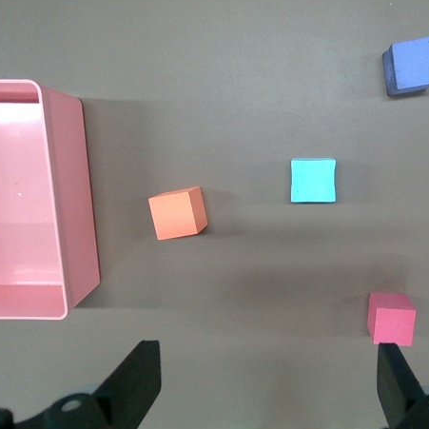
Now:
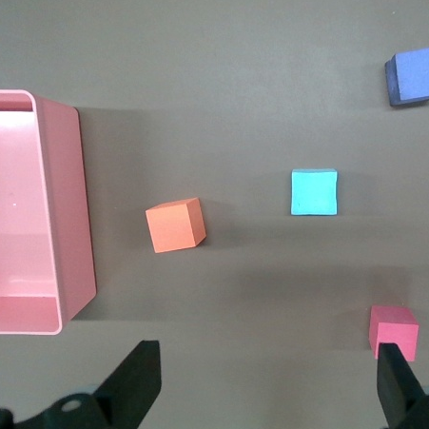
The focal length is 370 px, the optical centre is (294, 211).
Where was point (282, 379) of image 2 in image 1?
[282, 365]
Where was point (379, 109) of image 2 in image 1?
[376, 99]
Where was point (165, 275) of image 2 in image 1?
[168, 263]
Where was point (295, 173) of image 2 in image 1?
[294, 162]
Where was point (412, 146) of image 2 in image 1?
[409, 135]
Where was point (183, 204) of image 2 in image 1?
[185, 192]
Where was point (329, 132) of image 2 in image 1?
[328, 122]
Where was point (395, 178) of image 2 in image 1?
[392, 167]
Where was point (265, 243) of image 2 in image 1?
[266, 231]
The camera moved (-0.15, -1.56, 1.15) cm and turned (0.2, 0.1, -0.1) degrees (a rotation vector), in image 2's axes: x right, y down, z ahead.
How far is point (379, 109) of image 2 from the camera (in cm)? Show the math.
Match in image 1: (376, 99)
Lens distortion: small
Corrected for the turn = (376, 99) rotated by (-0.2, -0.1, 0.1) degrees = (375, 101)
Shift in y = 101 - 109 = -8 px, too small to triangulate
Estimated depth ≈ 53.2 cm
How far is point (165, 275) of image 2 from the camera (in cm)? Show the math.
Match in image 1: (168, 263)
Lens distortion: small
Corrected for the turn = (168, 263) rotated by (-0.2, -0.1, 0.1) degrees = (167, 264)
Shift in y = 264 - 275 = -11 px
Pixels from centre = 264 - 211 = 53 px
Depth = (focal length * move down - pixels from centre * move ahead) / shift = (370 * (-1.56) - 53 * 1.15) / (-11) = (-577.2 - 60.95) / (-11) = -638.15 / (-11) = 58.0 cm
